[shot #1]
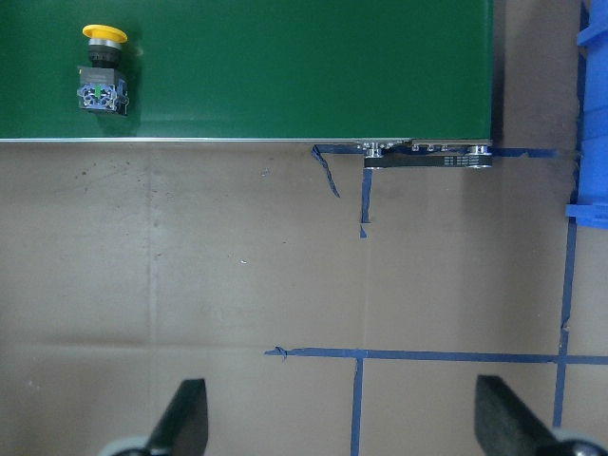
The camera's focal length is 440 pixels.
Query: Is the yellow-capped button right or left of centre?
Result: left
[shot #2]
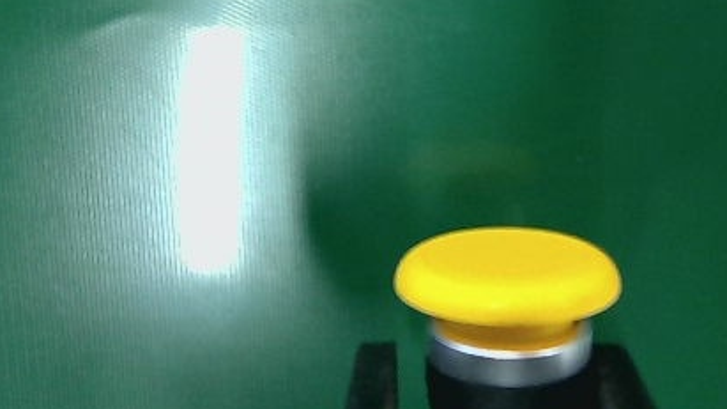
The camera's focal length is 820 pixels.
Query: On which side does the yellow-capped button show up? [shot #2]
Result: right
